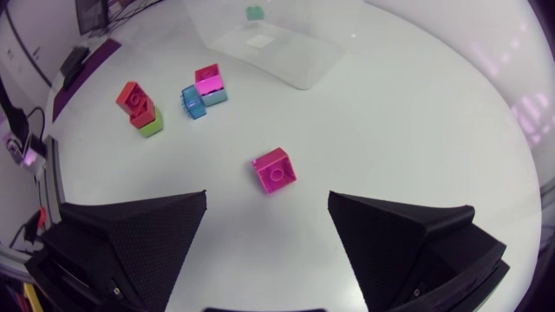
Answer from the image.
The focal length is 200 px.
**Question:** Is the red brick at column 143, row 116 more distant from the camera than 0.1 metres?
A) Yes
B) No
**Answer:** A

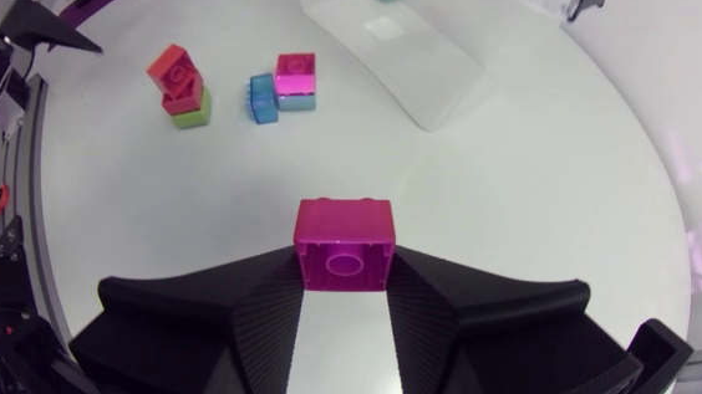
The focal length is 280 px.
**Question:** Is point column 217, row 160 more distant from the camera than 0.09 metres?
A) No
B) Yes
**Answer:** B

